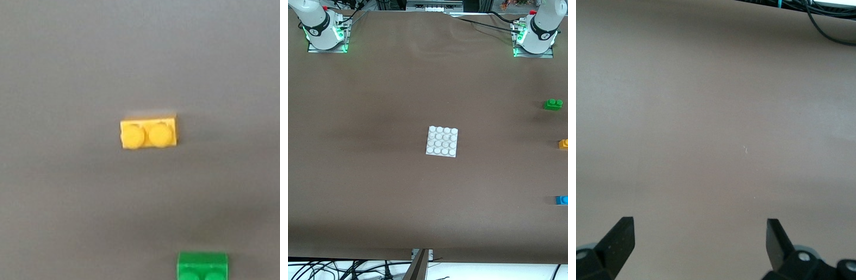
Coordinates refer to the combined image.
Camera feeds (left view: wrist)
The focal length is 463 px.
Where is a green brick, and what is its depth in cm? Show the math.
Position in the image: (203, 273)
Opposite edges: (176, 272), (229, 272)
Apparent span = 229 - 176 = 53 px
Actual span ≈ 6.4 cm
Distance from the camera = focal length · actual span / apparent span = 463 · 6.4 / 53 = 55.9 cm
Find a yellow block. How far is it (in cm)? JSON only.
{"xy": [149, 133], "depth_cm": 52.1}
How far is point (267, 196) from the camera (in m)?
0.579
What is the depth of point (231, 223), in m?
0.592
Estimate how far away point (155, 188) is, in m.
0.585
